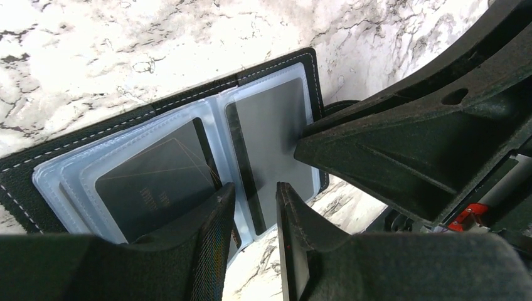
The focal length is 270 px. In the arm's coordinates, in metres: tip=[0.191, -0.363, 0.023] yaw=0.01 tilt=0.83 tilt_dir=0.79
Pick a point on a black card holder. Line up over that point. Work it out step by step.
Black card holder: at (22, 200)
Spot straight below the gripper: (246, 182)
Gap right in the picture ≈ -0.094 m
Gap up in the picture ≈ 0.019 m, after correcting for the viewing angle (in raw pixels, the point is below the landing spot)
Picture right, in the arm's axes = (cos(yaw), sin(yaw)) = (cos(0.01), sin(0.01)) = (1.000, 0.010)
Picture up, in the arm's axes = (-sin(yaw), cos(yaw)) = (-0.010, 1.000)
Move = gap right * picture right + gap up * picture up = -0.094 * (1.000, 0.010) + 0.019 * (-0.010, 1.000) = (-0.094, 0.018) m
New position = tip + move = (0.191, -0.363) + (-0.094, 0.018) = (0.097, -0.345) m
Length of the move = sqrt((-0.094)^2 + 0.018^2) = 0.096 m
Lined up to begin with (within 0.02 m)? 0.096 >= 0.02, so no
